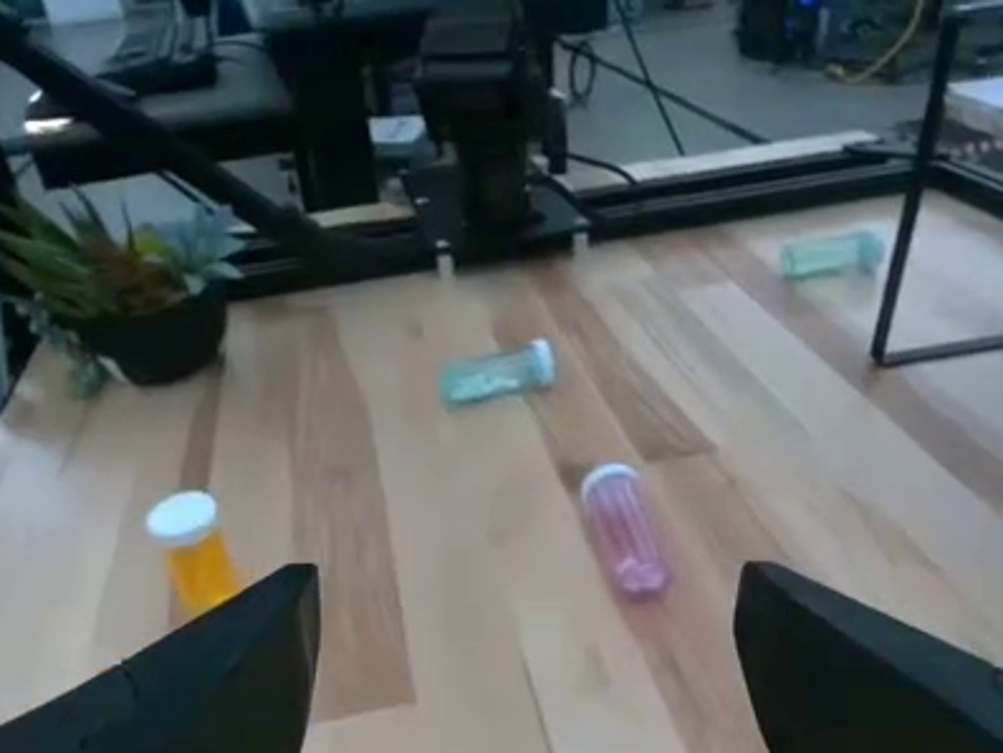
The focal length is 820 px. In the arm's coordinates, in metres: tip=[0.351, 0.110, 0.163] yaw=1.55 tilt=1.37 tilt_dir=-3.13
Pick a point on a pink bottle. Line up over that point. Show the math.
Pink bottle: pixel (622, 531)
Spot straight below the gripper: below the image
Offset right in the image ≈ 0.042 m
Offset up in the image ≈ 0.208 m
Image right, in the arm's axes = (cos(yaw), sin(yaw)) = (cos(1.55), sin(1.55)) = (0.021, 1.000)
Image up, in the arm's axes = (-sin(yaw), cos(yaw)) = (-1.000, 0.021)
Move = offset right · image right + offset up · image up = 0.042 · (0.021, 1.000) + 0.208 · (-1.000, 0.021) = (-0.207, 0.046) m
Goal = tip + move = (0.351, 0.110) + (-0.207, 0.046) = (0.144, 0.156) m
Distance to move = √((-0.207)² + 0.046²) = 0.212 m
Lined up already (within 0.02 m)? 0.212 ≥ 0.02, so no
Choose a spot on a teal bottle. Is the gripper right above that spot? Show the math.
Teal bottle: pixel (498, 377)
Spot straight below the gripper: below the image
Offset right in the image ≈ -0.006 m
Offset up in the image ≈ 0.347 m
Image right, in the arm's axes = (cos(yaw), sin(yaw)) = (cos(1.55), sin(1.55)) = (0.021, 1.000)
Image up, in the arm's axes = (-sin(yaw), cos(yaw)) = (-1.000, 0.021)
Move = offset right · image right + offset up · image up = -0.006 · (0.021, 1.000) + 0.347 · (-1.000, 0.021) = (-0.347, 0.001) m
Goal = tip + move = (0.351, 0.110) + (-0.347, 0.001) = (0.004, 0.111) m
Distance to move = √((-0.347)² + 0.001²) = 0.347 m
Lined up (within 0.02 m)? 0.347 ≥ 0.02, so no
